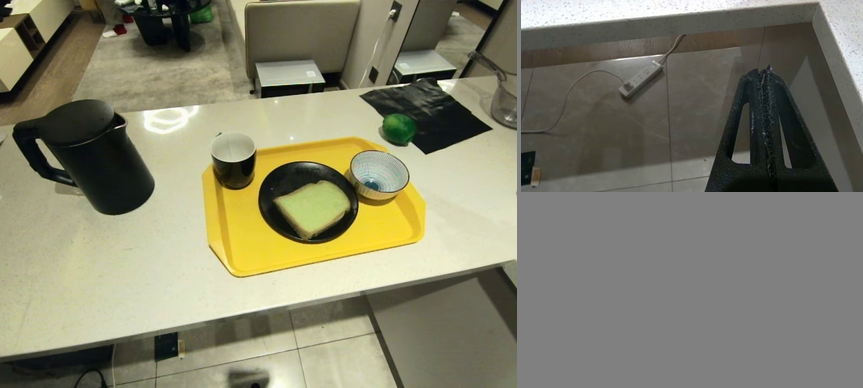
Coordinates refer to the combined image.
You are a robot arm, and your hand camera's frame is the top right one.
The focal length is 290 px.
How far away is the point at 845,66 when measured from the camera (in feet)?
0.996

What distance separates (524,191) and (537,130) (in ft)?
0.773

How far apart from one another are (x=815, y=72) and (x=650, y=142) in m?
0.833

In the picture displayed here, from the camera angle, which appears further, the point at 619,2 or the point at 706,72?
the point at 706,72

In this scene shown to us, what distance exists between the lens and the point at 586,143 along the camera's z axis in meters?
1.180

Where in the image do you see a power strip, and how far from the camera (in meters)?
(641, 77), 1.281 meters

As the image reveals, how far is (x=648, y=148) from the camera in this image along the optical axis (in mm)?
1147

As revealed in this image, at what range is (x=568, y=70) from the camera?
1.366 meters

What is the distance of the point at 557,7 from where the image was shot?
37.6 centimetres

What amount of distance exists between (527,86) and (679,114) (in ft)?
2.221

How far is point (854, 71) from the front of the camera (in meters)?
0.295

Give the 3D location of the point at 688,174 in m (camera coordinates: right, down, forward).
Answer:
(-0.011, 0.291, 1.081)

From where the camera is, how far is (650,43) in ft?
4.611

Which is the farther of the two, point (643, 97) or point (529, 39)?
point (643, 97)

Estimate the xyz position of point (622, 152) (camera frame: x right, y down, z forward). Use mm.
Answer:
(-260, 217, 1147)

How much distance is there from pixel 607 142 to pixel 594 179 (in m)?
0.140

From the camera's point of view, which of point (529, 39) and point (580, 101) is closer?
point (529, 39)

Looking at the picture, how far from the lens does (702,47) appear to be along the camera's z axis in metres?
1.366
